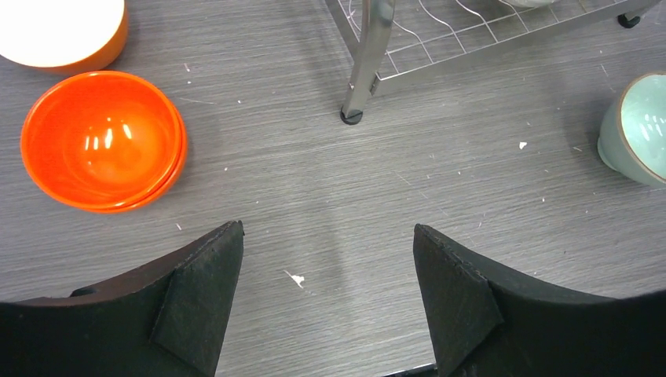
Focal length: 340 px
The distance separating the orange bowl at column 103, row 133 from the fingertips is 24 centimeters.
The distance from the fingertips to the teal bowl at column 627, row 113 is 37 centimeters.
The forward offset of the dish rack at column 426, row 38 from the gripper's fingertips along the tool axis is 30 centimeters.
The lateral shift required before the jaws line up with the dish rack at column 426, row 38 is 11 centimeters right.
